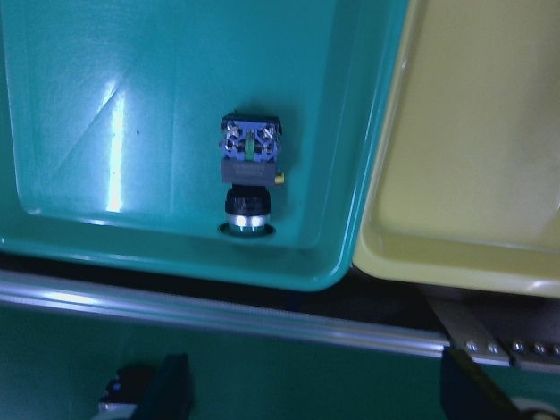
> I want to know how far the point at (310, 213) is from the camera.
approx. 28.6cm
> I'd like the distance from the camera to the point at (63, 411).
approx. 27.5cm
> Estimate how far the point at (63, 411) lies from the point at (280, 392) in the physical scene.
approx. 14.5cm
